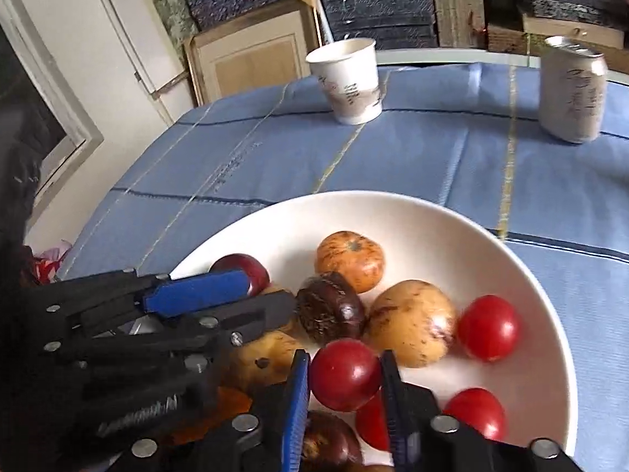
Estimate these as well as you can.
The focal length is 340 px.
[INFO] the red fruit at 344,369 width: 0.026 m
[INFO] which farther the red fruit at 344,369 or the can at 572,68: The can
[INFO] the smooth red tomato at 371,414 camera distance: 0.133 m
